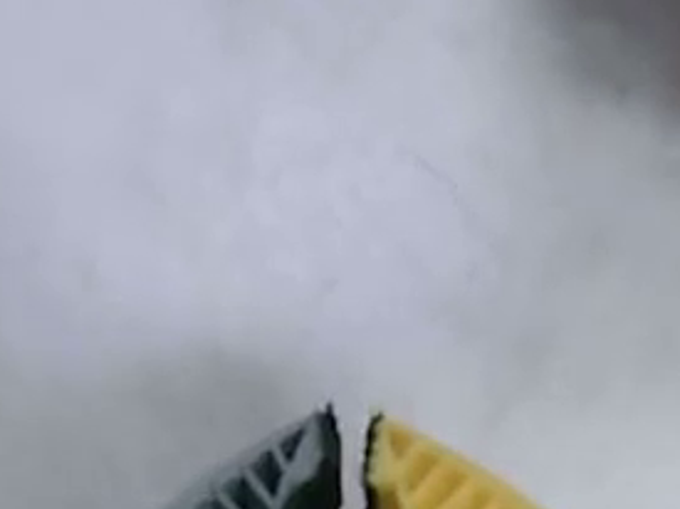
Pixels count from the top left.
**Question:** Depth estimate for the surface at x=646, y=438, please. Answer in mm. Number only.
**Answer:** 151

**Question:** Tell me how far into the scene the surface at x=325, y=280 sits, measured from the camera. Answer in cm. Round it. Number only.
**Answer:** 16

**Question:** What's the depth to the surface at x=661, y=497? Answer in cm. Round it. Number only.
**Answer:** 15

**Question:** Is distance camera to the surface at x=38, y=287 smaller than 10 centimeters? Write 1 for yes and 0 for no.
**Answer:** 0

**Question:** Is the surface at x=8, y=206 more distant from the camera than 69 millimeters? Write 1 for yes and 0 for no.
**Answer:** 1

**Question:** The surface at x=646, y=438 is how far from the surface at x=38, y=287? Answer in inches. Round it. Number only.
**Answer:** 4

